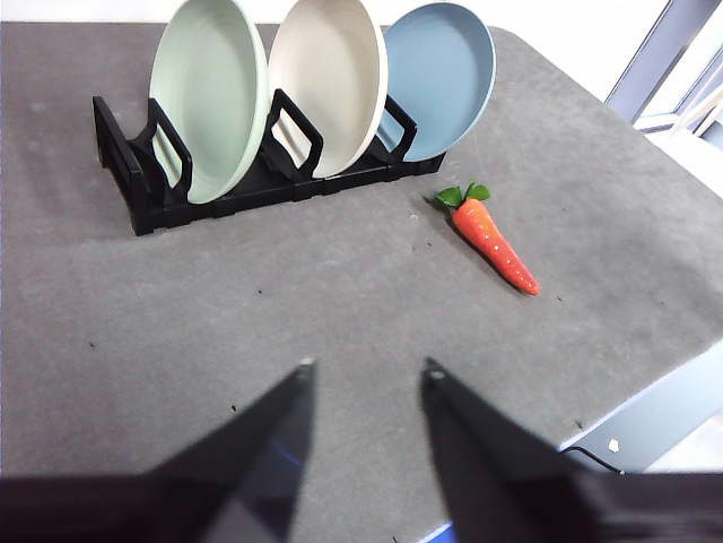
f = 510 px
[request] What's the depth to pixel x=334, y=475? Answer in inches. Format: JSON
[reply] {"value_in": 16}
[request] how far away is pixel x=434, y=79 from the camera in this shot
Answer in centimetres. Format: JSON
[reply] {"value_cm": 67}
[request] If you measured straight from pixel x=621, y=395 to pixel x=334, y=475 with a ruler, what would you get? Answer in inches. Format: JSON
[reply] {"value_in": 13}
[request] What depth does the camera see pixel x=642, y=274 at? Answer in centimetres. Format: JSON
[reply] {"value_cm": 69}
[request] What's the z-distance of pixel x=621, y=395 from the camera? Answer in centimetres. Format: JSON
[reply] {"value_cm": 53}
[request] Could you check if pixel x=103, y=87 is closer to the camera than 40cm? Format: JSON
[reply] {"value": false}
